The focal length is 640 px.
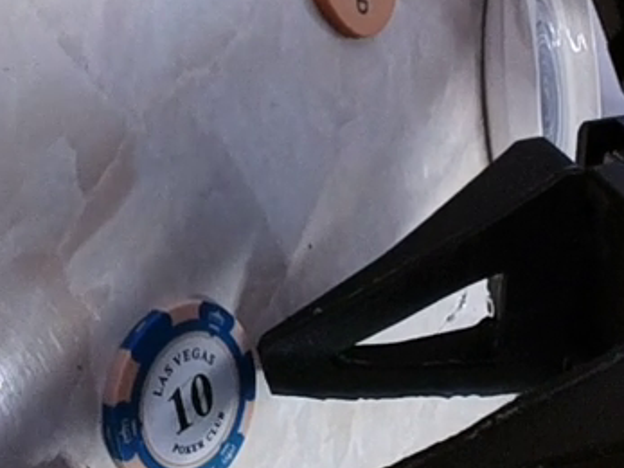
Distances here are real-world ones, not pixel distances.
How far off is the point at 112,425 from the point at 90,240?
32 millimetres

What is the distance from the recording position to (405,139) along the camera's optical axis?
0.656 ft

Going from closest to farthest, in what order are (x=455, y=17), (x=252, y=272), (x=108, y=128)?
(x=108, y=128) < (x=252, y=272) < (x=455, y=17)

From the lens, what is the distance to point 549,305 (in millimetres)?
142

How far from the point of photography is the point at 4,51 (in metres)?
0.086

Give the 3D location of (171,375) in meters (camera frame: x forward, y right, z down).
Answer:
(0.116, -0.026, 0.027)

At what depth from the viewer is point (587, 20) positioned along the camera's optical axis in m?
0.357

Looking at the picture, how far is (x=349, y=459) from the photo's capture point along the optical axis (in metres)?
0.179

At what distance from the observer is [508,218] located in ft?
0.421

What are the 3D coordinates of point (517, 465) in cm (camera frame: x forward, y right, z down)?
(8.3, 2.9, 3.3)

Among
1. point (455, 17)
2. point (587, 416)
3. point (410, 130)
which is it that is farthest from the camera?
point (455, 17)

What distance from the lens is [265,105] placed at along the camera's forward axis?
0.140 m

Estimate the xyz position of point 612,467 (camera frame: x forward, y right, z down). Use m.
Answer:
(0.079, 0.042, 0.034)

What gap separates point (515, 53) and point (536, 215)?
13.7 cm

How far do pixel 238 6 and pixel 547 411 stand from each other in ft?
0.331

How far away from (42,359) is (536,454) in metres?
0.076

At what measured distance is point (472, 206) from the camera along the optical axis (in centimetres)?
13.3

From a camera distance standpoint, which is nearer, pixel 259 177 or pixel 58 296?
pixel 58 296

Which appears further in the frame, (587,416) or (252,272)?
(252,272)

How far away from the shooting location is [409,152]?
0.668 ft

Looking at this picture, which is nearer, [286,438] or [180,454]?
[180,454]

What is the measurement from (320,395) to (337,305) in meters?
0.023
